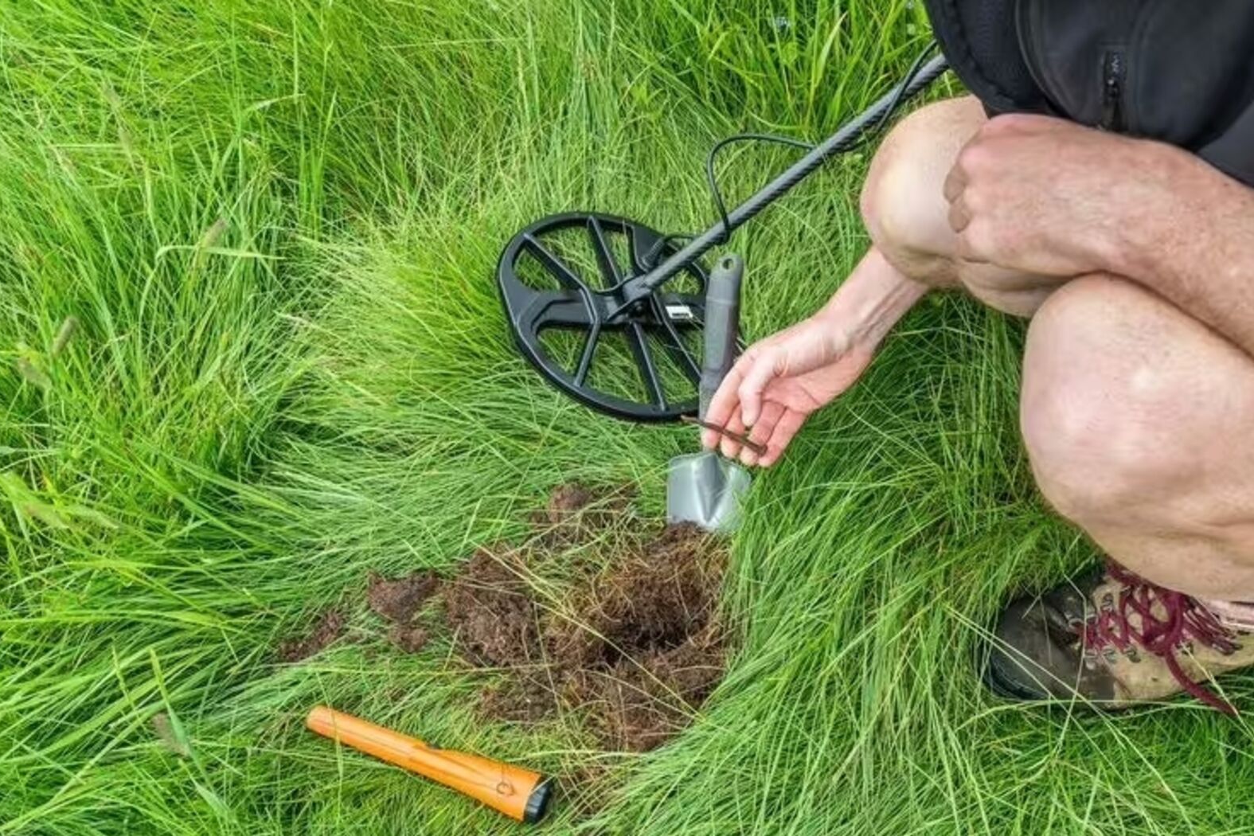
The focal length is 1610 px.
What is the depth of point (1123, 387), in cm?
118.4
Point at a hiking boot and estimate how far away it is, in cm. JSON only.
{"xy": [1147, 638], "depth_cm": 145.0}
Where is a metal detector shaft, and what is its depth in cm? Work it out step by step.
Position in the image: (791, 177)
Opposite edges: (630, 295), (947, 61)
Apparent span = √((947 - 630)² + (295 - 61)²) = 394 px
Real span ≈ 38.3 cm
Distance from the camera = focal length · real span / apparent span = 1610 · 38.3 / 394 = 156.5 cm
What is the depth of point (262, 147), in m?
1.79
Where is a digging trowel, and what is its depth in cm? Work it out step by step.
Position in the image: (710, 471)
Opposite edges: (701, 525), (726, 256)
Apparent span = √((726 - 701)² + (525 - 256)²) = 270 px
Real span ≈ 27.3 cm
Distance from the camera = focal length · real span / apparent span = 1610 · 27.3 / 270 = 162.8 cm
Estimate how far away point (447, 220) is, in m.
1.78
